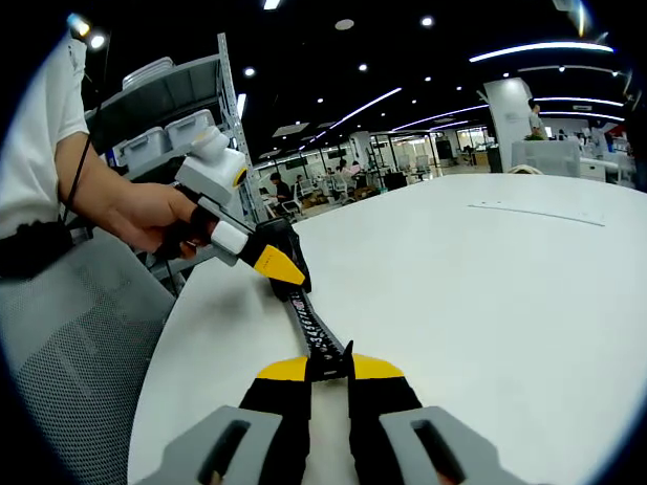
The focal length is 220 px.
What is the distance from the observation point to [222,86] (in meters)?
1.210

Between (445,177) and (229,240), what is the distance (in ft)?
3.275

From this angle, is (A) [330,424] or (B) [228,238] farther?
(B) [228,238]

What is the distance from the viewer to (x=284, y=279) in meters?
0.218

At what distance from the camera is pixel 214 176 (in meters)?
0.213

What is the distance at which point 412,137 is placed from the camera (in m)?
5.052

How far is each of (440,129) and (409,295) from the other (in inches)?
253.37

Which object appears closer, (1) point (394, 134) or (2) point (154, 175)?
(2) point (154, 175)

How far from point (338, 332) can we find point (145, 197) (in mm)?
231

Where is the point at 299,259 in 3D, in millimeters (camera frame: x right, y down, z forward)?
(-26, 18, 236)

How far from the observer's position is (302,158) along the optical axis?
547.3cm

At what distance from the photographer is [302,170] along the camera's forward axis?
5543mm

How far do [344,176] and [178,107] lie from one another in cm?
450.0

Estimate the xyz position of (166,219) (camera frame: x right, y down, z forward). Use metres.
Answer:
(-0.165, -0.026, 0.190)

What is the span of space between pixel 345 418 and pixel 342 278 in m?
0.170

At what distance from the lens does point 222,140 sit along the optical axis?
0.214 m

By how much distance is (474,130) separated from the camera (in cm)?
434.1

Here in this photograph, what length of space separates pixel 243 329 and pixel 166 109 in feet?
5.904

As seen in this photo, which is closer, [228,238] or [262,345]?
[262,345]

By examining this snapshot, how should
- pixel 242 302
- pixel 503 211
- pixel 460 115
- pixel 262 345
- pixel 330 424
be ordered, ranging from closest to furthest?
pixel 330 424 < pixel 262 345 < pixel 242 302 < pixel 503 211 < pixel 460 115

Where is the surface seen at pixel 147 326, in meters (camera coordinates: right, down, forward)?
(-0.263, 0.120, 0.234)

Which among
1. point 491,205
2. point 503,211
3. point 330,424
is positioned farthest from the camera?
point 491,205

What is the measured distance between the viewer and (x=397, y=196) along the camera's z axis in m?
0.676
